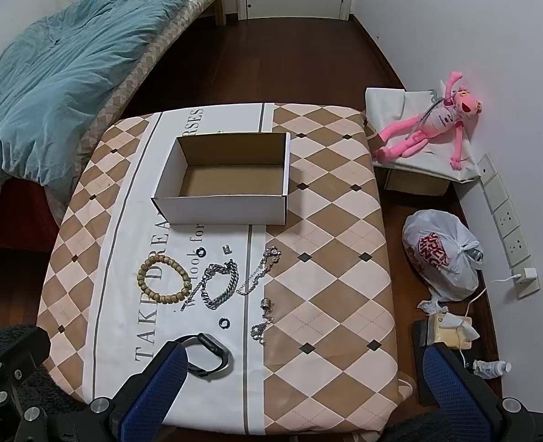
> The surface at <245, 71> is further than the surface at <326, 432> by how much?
118cm
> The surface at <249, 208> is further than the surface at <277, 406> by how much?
9cm
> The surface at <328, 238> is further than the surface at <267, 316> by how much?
5cm
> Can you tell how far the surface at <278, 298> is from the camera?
34cm
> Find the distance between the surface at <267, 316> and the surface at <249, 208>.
14cm
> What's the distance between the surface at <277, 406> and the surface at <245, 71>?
159cm
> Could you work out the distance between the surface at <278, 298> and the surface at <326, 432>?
18cm
